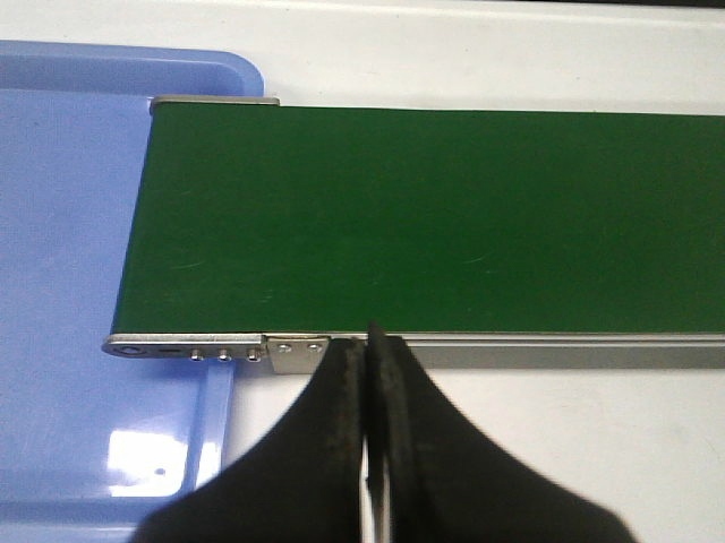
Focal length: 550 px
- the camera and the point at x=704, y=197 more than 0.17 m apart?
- Yes
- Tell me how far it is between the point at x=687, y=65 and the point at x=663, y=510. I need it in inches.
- Approximately 14.0 in
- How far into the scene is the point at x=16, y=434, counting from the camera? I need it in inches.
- Approximately 12.2 in
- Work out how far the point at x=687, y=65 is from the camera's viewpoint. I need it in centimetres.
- Approximately 47.2 cm
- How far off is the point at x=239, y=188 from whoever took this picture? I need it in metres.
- Approximately 0.319 m
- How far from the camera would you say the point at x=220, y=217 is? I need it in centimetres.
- Approximately 31.0 cm
